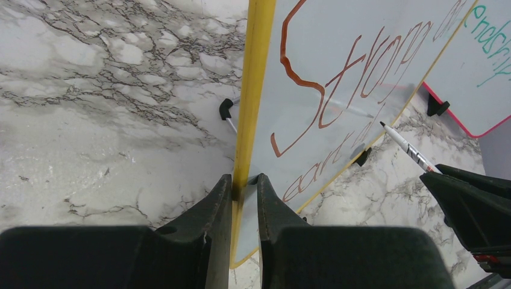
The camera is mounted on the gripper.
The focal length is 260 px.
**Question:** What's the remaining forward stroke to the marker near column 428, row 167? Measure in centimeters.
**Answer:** 7.5 cm

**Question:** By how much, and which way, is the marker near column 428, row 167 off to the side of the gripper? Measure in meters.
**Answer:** 0.186 m right

